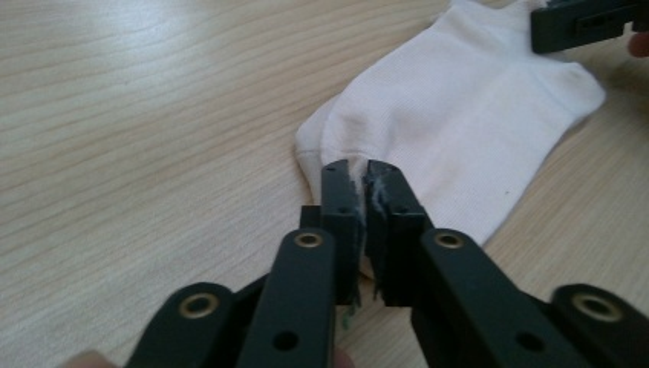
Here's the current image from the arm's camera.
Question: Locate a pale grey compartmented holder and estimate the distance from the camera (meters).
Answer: This photo doesn't show any pale grey compartmented holder.

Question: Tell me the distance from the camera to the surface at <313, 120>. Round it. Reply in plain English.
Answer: From the viewpoint of this photo, the surface at <313, 120> is 0.13 m away.

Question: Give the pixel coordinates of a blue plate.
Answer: I'd need a view that shows the blue plate, and this one doesn't.

